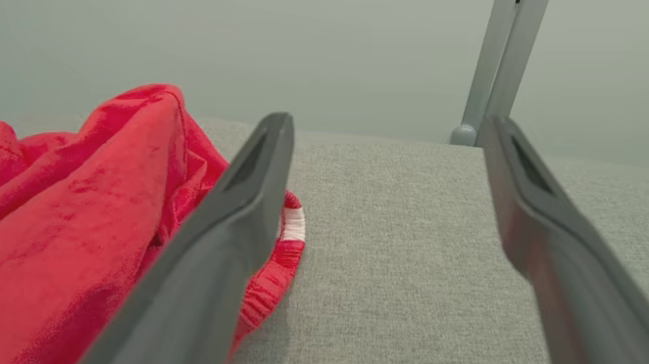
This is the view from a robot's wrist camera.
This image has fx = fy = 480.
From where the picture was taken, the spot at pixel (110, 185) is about 0.195 m away.
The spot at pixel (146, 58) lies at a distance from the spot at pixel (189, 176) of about 0.479 m.
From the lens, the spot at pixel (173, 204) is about 0.251 m away.
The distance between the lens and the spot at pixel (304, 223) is 0.294 m.
